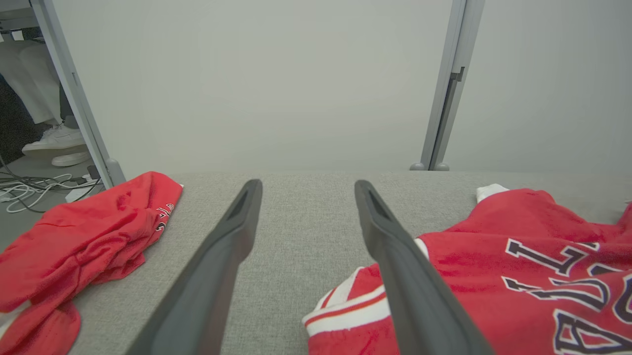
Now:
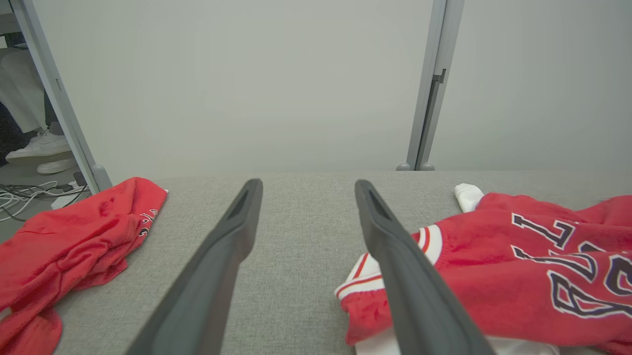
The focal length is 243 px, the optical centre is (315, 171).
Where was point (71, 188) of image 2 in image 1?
[85, 181]
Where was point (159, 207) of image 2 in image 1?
[175, 202]
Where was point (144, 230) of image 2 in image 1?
[161, 225]
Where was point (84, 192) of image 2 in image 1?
[97, 185]
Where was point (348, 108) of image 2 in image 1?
[362, 106]
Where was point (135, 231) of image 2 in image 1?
[152, 226]
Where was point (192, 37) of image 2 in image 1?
[207, 32]
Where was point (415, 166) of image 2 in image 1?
[430, 166]
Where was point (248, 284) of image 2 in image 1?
[267, 282]
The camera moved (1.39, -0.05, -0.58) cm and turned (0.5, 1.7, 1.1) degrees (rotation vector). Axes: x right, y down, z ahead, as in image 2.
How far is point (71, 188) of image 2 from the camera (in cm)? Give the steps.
In image 1: (85, 181)
Lens distortion: too large to triangulate
Depth by eye ~ 106.8 cm
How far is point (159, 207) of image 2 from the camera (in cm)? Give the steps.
In image 1: (175, 202)
Lens distortion: small
With the camera's turn undone = (175, 202) rotated by (-0.5, -1.7, -1.1) degrees = (166, 208)
Disparity in x = 166 - 159 = 7 px, too small to triangulate
Depth by eye ~ 33.5 cm
